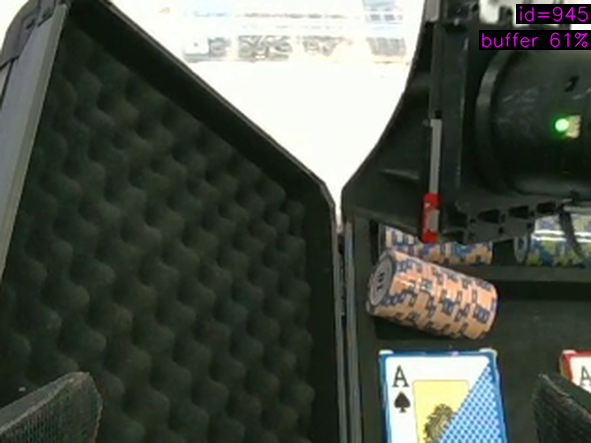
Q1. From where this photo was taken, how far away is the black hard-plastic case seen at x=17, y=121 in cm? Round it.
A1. Seen from the camera, the black hard-plastic case seen at x=17, y=121 lies at a depth of 29 cm.

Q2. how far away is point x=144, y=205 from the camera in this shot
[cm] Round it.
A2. From the look of it, point x=144, y=205 is 36 cm from the camera.

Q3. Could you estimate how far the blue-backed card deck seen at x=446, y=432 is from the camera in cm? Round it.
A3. In camera coordinates, the blue-backed card deck seen at x=446, y=432 has a depth of 38 cm.

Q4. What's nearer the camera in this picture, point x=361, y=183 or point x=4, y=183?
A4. Out of point x=361, y=183 and point x=4, y=183, closest to the camera is point x=4, y=183.

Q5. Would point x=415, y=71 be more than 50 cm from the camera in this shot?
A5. No.

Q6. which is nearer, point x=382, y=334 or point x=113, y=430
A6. Between point x=382, y=334 and point x=113, y=430, the one closer to the camera is point x=113, y=430.

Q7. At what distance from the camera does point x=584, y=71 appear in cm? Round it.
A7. Relative to the camera, point x=584, y=71 sits at a depth of 25 cm.

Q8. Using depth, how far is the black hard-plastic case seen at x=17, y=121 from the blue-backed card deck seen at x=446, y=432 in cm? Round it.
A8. The Euclidean distance from the black hard-plastic case seen at x=17, y=121 to the blue-backed card deck seen at x=446, y=432 measures 26 cm.

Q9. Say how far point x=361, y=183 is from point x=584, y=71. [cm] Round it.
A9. The straight-line distance between point x=361, y=183 and point x=584, y=71 is 13 cm.

